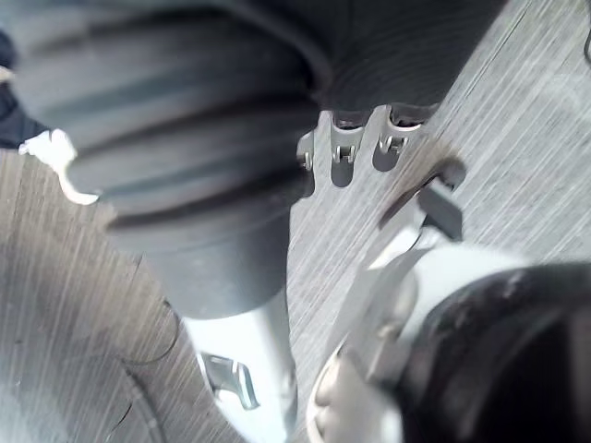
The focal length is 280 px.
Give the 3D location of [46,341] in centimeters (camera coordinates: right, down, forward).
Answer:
(-94.3, 42.4, 108.2)

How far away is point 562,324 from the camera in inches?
3.79

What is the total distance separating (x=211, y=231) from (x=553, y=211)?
0.678 meters

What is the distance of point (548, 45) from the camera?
0.446m

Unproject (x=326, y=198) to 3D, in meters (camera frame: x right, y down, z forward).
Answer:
(0.085, -0.075, 0.621)

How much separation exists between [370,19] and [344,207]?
545 mm

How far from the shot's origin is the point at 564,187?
0.495 meters

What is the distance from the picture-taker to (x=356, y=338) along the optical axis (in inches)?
7.68

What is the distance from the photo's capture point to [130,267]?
33.72 inches

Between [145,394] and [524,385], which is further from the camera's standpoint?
[145,394]

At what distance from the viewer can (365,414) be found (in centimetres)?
13.9

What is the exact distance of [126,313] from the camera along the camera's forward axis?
908 mm

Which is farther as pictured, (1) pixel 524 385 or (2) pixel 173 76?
(1) pixel 524 385

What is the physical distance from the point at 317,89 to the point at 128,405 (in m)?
1.316

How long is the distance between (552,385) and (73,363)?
4.620 feet

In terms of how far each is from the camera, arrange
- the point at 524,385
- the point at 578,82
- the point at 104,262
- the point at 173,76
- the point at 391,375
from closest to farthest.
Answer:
the point at 173,76 < the point at 524,385 < the point at 391,375 < the point at 578,82 < the point at 104,262

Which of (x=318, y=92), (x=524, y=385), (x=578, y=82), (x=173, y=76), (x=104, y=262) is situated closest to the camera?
(x=173, y=76)

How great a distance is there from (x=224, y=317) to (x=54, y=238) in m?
1.117

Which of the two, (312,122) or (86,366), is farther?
(86,366)

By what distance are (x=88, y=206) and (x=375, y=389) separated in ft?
3.179

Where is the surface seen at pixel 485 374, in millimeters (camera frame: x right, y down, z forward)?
(77, 56, 109)

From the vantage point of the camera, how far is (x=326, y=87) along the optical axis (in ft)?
0.232

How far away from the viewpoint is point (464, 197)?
0.542 metres
